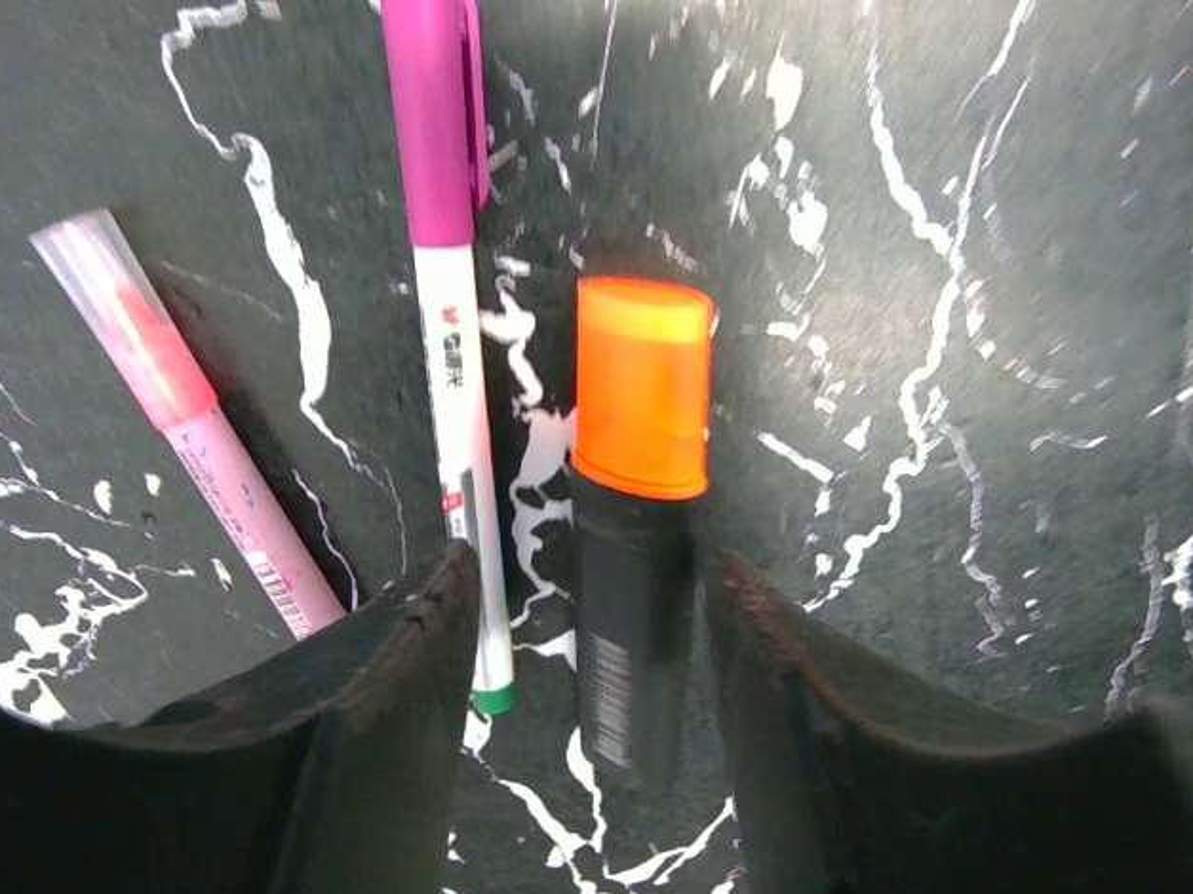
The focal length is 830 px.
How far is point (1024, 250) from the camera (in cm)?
14.4
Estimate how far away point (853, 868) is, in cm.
6.4
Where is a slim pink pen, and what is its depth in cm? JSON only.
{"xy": [80, 246], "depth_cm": 14.2}
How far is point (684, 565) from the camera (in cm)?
15.2
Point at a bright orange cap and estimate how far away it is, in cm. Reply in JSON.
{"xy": [642, 318], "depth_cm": 12.9}
